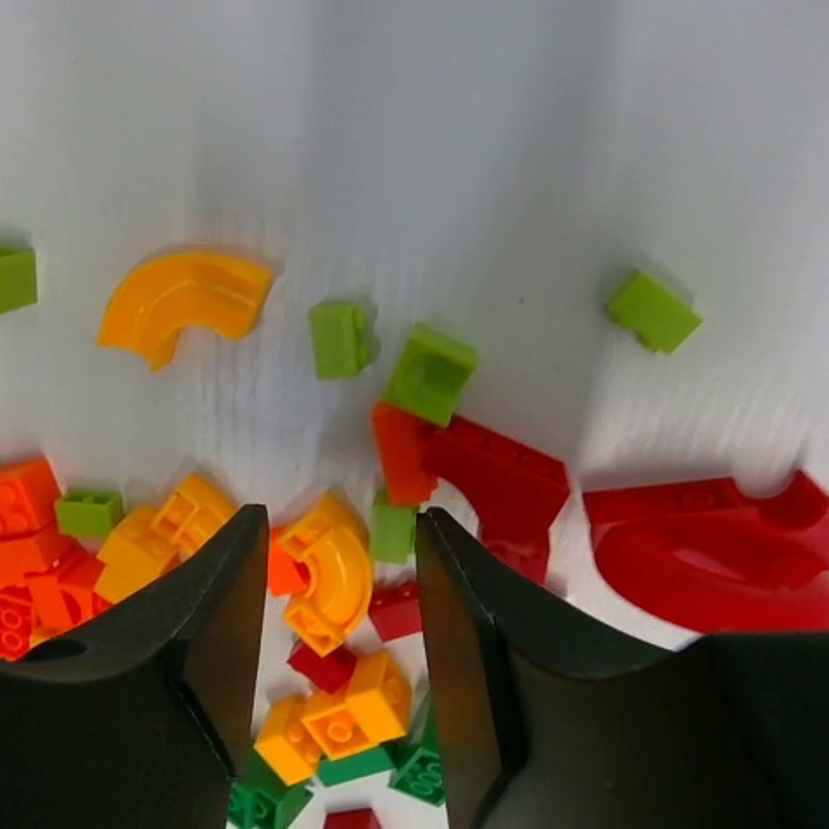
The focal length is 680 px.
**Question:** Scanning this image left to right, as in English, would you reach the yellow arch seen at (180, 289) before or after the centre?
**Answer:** Before.

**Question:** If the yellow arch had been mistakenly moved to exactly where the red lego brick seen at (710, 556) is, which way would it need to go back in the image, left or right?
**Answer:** Left.

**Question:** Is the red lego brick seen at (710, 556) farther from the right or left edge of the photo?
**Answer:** Left.

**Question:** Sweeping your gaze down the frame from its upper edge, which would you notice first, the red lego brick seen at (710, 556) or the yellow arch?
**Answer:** The yellow arch.

